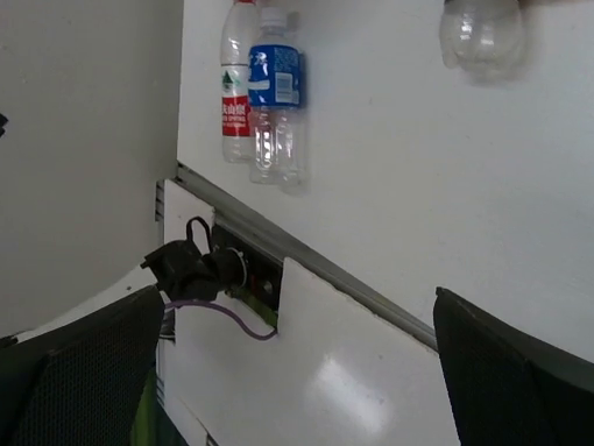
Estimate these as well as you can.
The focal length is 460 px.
How far is the spot at pixel x=226, y=370 from where the picture was taken? (in cm)
Around 84.6 cm.
Does the spot at pixel x=225, y=0 or the spot at pixel x=283, y=105 sit farther from the camera?
The spot at pixel x=225, y=0 is further.
What is the distance between the camera and the spot at pixel x=351, y=281? (in cm)
I'd say 56.1 cm.
Is the spot at pixel x=337, y=142 further back in the scene than the spot at pixel x=14, y=125?
No
Quick sanity check: the spot at pixel x=411, y=297 more than 40 cm out from the camera?
Yes
Please estimate how far the spot at pixel x=351, y=281 lies from the spot at pixel x=411, y=297. (in cm)
Best guess: 9.3 cm.
